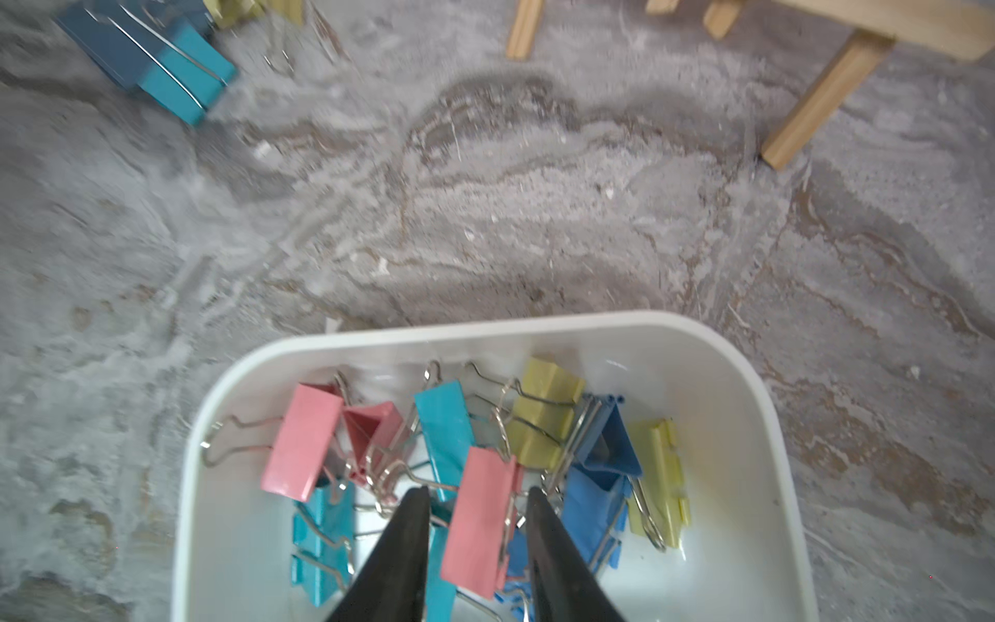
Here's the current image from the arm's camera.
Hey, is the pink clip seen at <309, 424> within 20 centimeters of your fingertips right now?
yes
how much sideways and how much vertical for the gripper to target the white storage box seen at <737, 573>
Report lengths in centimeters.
right 11.8 and down 8.5
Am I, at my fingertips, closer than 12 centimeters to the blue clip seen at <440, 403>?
yes
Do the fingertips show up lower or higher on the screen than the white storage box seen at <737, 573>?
higher
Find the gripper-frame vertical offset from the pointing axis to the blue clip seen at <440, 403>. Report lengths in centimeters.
down 3.3
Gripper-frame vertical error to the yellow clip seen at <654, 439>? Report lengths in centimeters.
down 5.3
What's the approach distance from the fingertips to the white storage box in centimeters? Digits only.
3.0
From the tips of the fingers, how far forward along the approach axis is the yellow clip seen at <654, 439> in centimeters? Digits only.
7.4
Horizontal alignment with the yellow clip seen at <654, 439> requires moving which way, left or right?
right
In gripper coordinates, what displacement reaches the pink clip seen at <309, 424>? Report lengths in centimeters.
left 8.6, down 4.1 and forward 7.0
